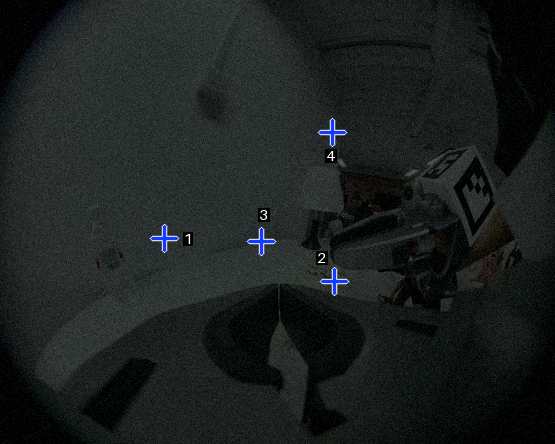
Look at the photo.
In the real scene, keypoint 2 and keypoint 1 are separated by 467 mm, point to point.
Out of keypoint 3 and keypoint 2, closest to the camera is keypoint 2.
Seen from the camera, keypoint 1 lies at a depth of 305 mm.
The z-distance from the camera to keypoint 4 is 1307 mm.
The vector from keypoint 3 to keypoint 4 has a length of 1519 mm.
